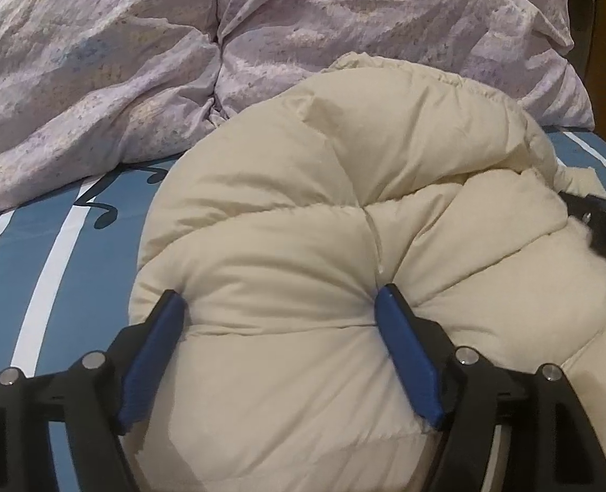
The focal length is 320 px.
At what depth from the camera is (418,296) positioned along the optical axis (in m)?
0.115

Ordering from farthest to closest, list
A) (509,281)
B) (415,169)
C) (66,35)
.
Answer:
(66,35), (415,169), (509,281)

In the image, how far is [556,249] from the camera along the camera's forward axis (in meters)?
0.096

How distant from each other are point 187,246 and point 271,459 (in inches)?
3.06

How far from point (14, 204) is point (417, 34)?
0.493 meters

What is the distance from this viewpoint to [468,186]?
0.393ft

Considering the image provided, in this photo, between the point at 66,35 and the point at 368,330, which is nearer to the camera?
the point at 368,330

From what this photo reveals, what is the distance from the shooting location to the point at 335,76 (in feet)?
0.413

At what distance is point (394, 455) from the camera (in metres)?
0.072

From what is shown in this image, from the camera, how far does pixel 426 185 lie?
0.123 meters

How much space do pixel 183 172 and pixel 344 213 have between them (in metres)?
0.070

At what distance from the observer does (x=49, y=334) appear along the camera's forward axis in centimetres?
16.5

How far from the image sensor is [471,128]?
4.62 inches

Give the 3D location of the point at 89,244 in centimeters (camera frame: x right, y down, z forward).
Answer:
(-17.7, 0.3, 22.7)

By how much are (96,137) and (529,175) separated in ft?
1.169

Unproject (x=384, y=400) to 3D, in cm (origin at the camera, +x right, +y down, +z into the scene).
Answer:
(2.4, 4.6, 8.6)

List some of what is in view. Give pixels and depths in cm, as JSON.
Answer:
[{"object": "cream puffer jacket", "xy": [336, 196], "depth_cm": 12.0}, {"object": "crumpled lilac duvet", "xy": [125, 29], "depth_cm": 22.8}]

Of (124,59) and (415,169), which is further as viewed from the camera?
(124,59)
